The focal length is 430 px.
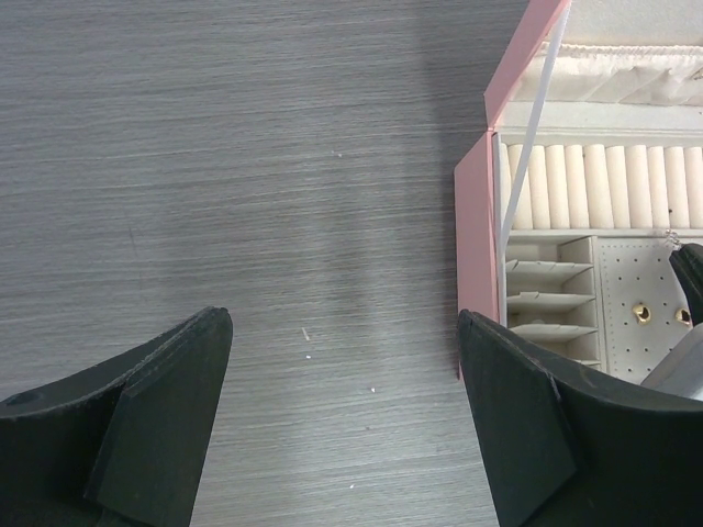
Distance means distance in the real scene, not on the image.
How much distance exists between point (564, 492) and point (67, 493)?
3.25 inches

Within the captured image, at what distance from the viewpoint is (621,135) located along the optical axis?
27.8 centimetres

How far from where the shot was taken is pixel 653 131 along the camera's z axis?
278 mm

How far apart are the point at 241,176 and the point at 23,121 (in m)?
0.177

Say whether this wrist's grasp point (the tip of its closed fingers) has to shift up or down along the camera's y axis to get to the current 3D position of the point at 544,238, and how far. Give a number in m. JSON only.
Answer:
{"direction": "up", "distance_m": 0.036}

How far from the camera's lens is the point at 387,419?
328 mm

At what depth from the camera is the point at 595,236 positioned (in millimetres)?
271

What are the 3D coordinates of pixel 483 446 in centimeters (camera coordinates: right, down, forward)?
(3.7, 5.1, 12.1)

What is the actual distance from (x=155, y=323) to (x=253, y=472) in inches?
5.28

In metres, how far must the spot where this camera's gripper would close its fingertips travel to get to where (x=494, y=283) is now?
0.146

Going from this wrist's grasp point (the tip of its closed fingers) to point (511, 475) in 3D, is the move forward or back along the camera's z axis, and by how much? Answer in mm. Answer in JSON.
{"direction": "back", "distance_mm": 48}

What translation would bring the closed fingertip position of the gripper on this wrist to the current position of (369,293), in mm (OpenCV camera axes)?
(17, 3, 189)

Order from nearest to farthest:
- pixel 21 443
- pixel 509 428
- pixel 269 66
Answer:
1. pixel 21 443
2. pixel 509 428
3. pixel 269 66

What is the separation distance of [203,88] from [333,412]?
10.90 inches

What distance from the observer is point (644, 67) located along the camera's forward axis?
0.240 m

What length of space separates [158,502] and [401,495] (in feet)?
0.891

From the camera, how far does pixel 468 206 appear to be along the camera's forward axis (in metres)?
0.311

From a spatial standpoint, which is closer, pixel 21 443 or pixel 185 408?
pixel 21 443

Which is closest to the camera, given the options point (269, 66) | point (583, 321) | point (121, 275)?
point (583, 321)

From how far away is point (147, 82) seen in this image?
0.345 meters

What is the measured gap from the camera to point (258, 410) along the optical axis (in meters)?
0.324

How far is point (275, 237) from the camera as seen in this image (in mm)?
338

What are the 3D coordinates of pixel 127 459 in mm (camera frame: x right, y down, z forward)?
(-42, 36, 80)

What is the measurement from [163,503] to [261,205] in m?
0.266

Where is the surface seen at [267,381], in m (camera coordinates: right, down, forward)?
(-0.064, 0.088, 0.327)

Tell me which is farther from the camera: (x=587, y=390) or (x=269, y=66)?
(x=269, y=66)

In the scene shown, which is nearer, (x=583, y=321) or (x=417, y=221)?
(x=583, y=321)
